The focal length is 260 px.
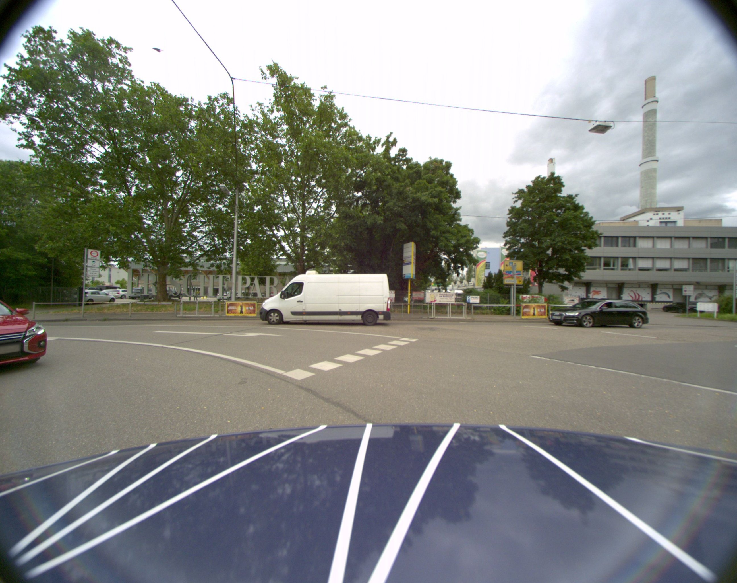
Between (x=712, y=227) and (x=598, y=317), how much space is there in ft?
157

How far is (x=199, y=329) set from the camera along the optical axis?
36.1 ft

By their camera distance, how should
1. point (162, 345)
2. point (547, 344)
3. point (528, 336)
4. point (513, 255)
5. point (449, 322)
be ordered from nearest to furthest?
point (162, 345) → point (547, 344) → point (528, 336) → point (449, 322) → point (513, 255)

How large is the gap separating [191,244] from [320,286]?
15512 mm

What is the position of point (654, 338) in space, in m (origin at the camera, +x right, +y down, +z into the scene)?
(11.11, 1.72, 10.12)

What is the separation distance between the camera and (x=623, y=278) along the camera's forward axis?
127ft

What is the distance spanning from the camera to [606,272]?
38.8 meters

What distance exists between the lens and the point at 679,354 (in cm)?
731

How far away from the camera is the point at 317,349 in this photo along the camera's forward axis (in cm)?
728

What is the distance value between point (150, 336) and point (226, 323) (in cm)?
534

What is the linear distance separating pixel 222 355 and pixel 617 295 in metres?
55.9

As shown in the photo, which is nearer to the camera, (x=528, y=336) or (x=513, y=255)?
(x=528, y=336)

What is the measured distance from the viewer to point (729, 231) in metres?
38.1

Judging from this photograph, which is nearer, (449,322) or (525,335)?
(525,335)

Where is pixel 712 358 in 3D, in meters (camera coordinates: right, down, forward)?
(9.26, 1.72, 6.99)

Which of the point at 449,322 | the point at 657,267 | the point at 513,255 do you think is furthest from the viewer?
the point at 657,267

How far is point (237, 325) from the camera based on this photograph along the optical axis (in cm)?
1303

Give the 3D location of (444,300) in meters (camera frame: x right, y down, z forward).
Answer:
(5.59, 0.45, 19.52)

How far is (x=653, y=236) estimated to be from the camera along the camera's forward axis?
3874cm

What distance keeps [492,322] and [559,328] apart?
314 centimetres

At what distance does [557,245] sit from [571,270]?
163 inches

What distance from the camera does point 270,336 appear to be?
30.3 feet

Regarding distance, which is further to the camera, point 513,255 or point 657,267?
point 657,267
